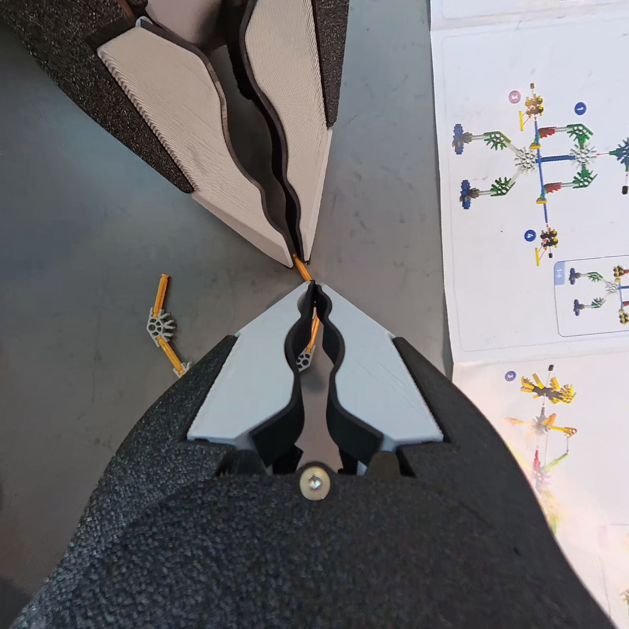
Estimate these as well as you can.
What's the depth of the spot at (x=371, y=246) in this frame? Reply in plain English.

Along the camera's viewing axis, the spot at (x=371, y=246) is 15.6 cm out.

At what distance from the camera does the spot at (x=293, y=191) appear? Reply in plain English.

From where the picture was taken, the spot at (x=293, y=191) is about 11.6 cm away.

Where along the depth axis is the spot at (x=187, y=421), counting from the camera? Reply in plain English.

From the lens, the spot at (x=187, y=421) is about 6.8 cm away.

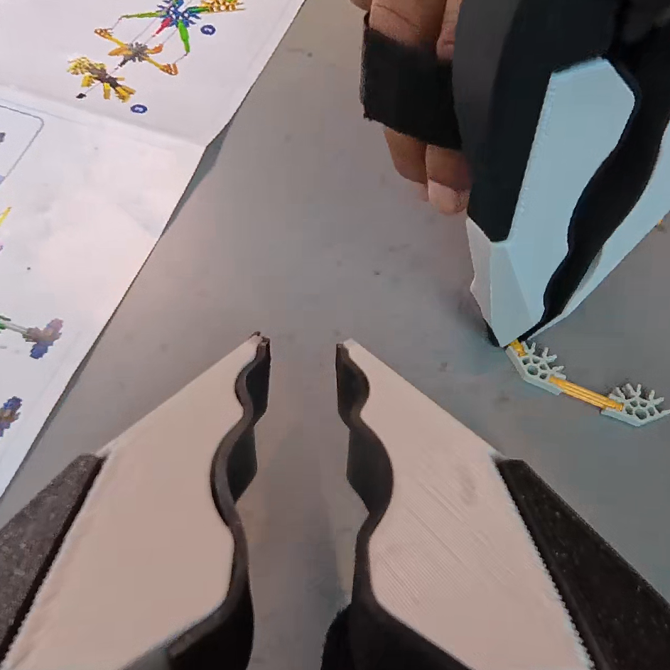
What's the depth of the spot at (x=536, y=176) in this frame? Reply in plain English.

Along the camera's viewing axis, the spot at (x=536, y=176) is 13.7 cm out.

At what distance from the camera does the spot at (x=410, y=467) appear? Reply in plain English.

From where the picture was taken, the spot at (x=410, y=467) is about 9.3 cm away.

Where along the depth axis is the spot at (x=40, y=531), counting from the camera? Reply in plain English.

From the lens, the spot at (x=40, y=531) is about 7.7 cm away.

